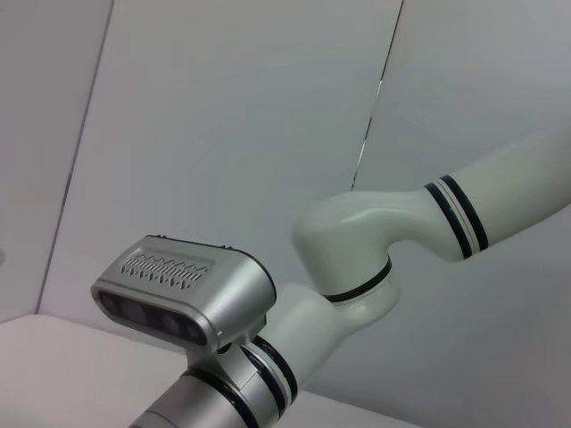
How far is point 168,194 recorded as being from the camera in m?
0.764

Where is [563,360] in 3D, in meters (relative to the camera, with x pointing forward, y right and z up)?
(0.713, 0.369, -0.187)

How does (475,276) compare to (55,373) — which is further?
(475,276)

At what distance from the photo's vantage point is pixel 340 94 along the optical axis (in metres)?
0.746

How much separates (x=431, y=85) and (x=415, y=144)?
3.17 inches

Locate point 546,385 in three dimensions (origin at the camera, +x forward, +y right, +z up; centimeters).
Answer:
(71.7, 34.9, -22.0)

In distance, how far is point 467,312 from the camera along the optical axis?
2.379ft

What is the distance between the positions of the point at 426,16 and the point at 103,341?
608 millimetres

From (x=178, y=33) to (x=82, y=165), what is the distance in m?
0.227

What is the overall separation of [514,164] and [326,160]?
0.375 meters

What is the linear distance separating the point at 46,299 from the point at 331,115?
47.6 centimetres

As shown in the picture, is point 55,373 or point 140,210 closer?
point 55,373

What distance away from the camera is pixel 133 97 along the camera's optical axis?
0.759m

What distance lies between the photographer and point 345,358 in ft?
2.449

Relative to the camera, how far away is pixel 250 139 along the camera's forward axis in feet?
2.480

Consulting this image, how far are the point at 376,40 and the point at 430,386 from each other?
47.3 centimetres

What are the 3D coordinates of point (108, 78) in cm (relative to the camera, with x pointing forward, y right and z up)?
(75.8, -23.7, 19.3)

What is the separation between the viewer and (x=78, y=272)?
30.42 inches

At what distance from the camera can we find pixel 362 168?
0.743 metres

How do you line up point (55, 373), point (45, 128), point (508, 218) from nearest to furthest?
point (508, 218) < point (55, 373) < point (45, 128)

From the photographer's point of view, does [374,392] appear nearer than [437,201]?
No

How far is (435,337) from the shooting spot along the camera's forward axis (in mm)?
732

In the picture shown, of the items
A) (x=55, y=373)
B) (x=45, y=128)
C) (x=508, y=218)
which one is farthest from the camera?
(x=45, y=128)
